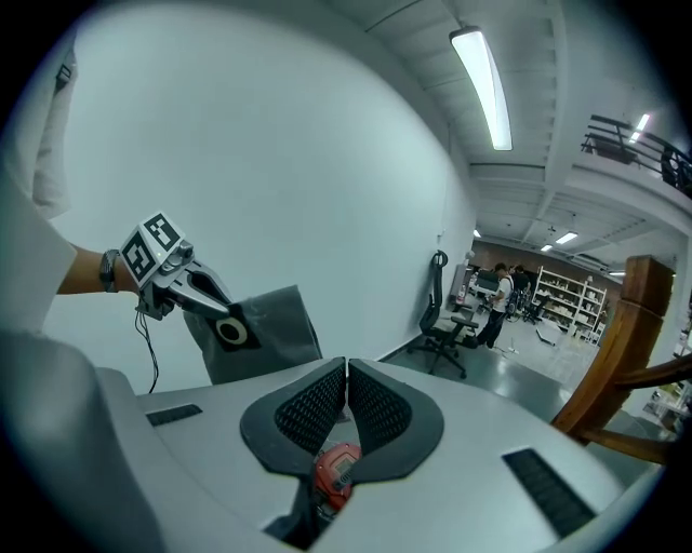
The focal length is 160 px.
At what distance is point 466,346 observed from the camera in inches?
46.87

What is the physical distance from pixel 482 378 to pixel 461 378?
300 mm

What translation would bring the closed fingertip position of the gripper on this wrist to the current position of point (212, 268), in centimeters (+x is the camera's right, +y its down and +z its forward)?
(-45.7, -8.5, 35.8)

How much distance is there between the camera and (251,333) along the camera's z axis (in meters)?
0.236

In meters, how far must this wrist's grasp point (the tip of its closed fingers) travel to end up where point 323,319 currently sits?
0.774

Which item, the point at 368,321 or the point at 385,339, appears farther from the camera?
the point at 385,339

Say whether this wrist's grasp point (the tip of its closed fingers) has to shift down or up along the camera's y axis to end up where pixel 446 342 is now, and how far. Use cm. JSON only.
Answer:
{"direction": "down", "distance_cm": 52.7}

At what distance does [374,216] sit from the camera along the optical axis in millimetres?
871

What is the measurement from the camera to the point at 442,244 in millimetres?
1614

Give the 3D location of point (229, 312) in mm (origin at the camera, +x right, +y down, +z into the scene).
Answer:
(-190, 56, 226)

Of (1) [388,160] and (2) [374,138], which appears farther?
(1) [388,160]

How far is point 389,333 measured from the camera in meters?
1.380

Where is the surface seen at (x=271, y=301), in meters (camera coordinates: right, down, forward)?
(-0.121, 0.039, 0.246)

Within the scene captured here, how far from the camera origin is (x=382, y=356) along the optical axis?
143.1cm

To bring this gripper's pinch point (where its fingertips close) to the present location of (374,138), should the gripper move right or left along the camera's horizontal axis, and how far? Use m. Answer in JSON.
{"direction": "right", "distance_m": 0.151}

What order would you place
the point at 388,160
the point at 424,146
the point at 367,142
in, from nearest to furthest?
the point at 367,142, the point at 388,160, the point at 424,146

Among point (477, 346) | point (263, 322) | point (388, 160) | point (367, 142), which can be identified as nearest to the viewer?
point (263, 322)

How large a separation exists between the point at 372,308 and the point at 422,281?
707 millimetres

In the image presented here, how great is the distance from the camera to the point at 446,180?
133.1 cm

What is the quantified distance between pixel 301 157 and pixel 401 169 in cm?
67.5

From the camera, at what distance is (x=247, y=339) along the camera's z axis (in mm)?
237

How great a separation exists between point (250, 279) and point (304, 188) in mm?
413

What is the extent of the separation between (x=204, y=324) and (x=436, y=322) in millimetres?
1598

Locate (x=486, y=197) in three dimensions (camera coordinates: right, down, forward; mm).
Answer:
(2884, -1687, 2591)

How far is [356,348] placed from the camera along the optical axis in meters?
1.124

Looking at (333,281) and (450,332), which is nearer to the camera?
(333,281)

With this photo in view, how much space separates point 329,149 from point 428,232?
1094 mm
